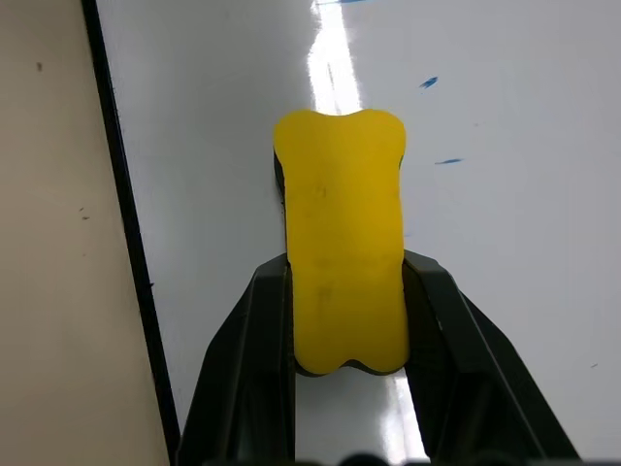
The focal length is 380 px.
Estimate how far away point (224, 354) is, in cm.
6.5
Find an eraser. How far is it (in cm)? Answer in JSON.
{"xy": [342, 252], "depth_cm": 8.9}
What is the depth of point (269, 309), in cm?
7.2
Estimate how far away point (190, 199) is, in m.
0.11
